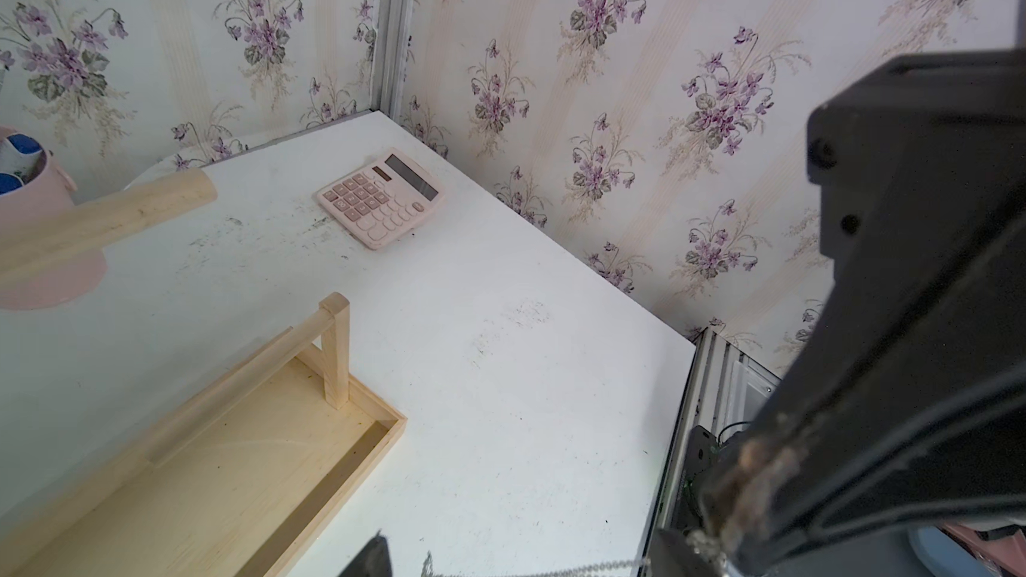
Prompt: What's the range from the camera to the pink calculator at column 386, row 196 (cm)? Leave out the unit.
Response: 58.9

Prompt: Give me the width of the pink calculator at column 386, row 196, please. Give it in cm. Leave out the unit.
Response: 15.1

